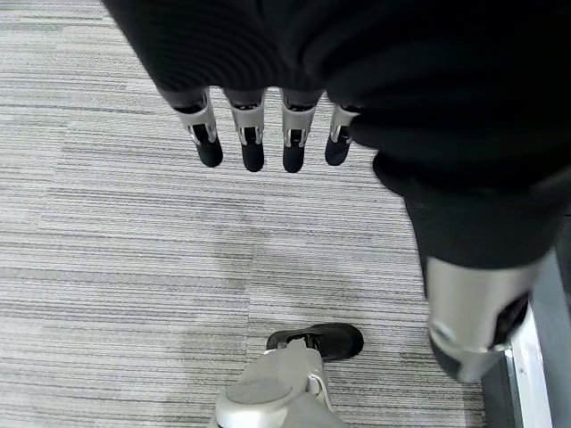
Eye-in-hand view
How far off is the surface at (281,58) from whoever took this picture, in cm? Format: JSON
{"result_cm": 6.9}

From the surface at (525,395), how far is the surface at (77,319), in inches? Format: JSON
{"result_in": 31.6}

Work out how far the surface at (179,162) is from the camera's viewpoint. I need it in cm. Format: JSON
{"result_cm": 66.8}

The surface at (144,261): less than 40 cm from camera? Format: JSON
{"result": false}

